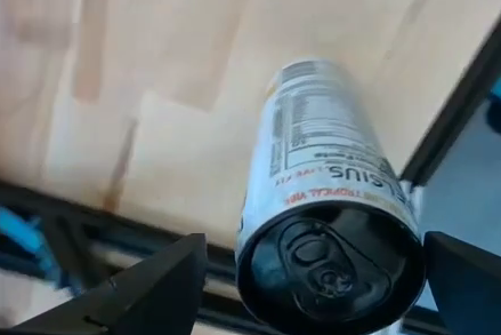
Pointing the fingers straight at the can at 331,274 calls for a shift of 0.1 inches right and 0.2 inches down.
